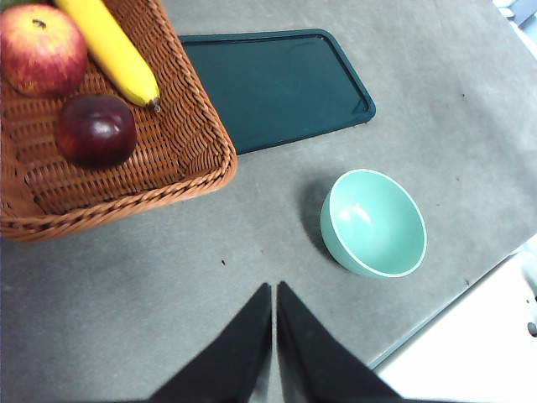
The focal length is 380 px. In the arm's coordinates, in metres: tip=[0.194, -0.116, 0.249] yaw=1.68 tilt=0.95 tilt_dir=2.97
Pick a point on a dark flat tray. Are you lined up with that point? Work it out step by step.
Dark flat tray: at (273, 84)
Where the gripper would land, going straight down: (175, 378)
Error right in the picture: about 0.077 m
Error up in the picture: about 0.345 m
Picture right, in the arm's axes = (cos(yaw), sin(yaw)) = (cos(1.68), sin(1.68)) = (-0.109, 0.994)
Picture up, in the arm's axes = (-sin(yaw), cos(yaw)) = (-0.994, -0.109)
Move = error right * picture right + error up * picture up = 0.077 * (-0.109, 0.994) + 0.345 * (-0.994, -0.109) = (-0.351, 0.039) m
New position = tip + move = (0.194, -0.116) + (-0.351, 0.039) = (-0.157, -0.077) m
Length of the move = sqrt((-0.351)^2 + 0.039^2) = 0.353 m
Lined up (within 0.02 m)? 0.353 >= 0.02, so no
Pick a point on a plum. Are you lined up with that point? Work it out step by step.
Plum: at (96, 129)
Where the gripper would land, going straight down: (175, 378)
Error right in the picture: about -0.093 m
Error up in the picture: about 0.165 m
Picture right, in the arm's axes = (cos(yaw), sin(yaw)) = (cos(1.68), sin(1.68)) = (-0.109, 0.994)
Picture up, in the arm's axes = (-sin(yaw), cos(yaw)) = (-0.994, -0.109)
Move = error right * picture right + error up * picture up = -0.093 * (-0.109, 0.994) + 0.165 * (-0.994, -0.109) = (-0.154, -0.110) m
New position = tip + move = (0.194, -0.116) + (-0.154, -0.110) = (0.040, -0.226) m
Length of the move = sqrt((-0.154)^2 + (-0.110)^2) = 0.189 m
Lined up (within 0.02 m)? 0.189 >= 0.02, so no
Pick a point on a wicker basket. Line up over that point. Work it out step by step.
Wicker basket: at (189, 160)
Where the gripper would land, going straight down: (175, 378)
Error right in the picture: about -0.016 m (measured parallel to the ground, though from here the point appears right of the landing spot)
Error up in the picture: about 0.189 m
Picture right, in the arm's axes = (cos(yaw), sin(yaw)) = (cos(1.68), sin(1.68)) = (-0.109, 0.994)
Picture up, in the arm's axes = (-sin(yaw), cos(yaw)) = (-0.994, -0.109)
Move = error right * picture right + error up * picture up = -0.016 * (-0.109, 0.994) + 0.189 * (-0.994, -0.109) = (-0.186, -0.037) m
New position = tip + move = (0.194, -0.116) + (-0.186, -0.037) = (0.008, -0.153) m
Length of the move = sqrt((-0.186)^2 + (-0.037)^2) = 0.190 m
Lined up to begin with (within 0.02 m)? 0.190 >= 0.02, so no
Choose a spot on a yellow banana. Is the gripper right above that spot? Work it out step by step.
Yellow banana: at (112, 49)
Where the gripper would land, going straight down: (175, 378)
Error right in the picture: about -0.102 m
Error up in the picture: about 0.266 m
Picture right, in the arm's axes = (cos(yaw), sin(yaw)) = (cos(1.68), sin(1.68)) = (-0.109, 0.994)
Picture up, in the arm's axes = (-sin(yaw), cos(yaw)) = (-0.994, -0.109)
Move = error right * picture right + error up * picture up = -0.102 * (-0.109, 0.994) + 0.266 * (-0.994, -0.109) = (-0.253, -0.130) m
New position = tip + move = (0.194, -0.116) + (-0.253, -0.130) = (-0.059, -0.246) m
Length of the move = sqrt((-0.253)^2 + (-0.130)^2) = 0.284 m
Lined up (within 0.02 m)? 0.284 >= 0.02, so no
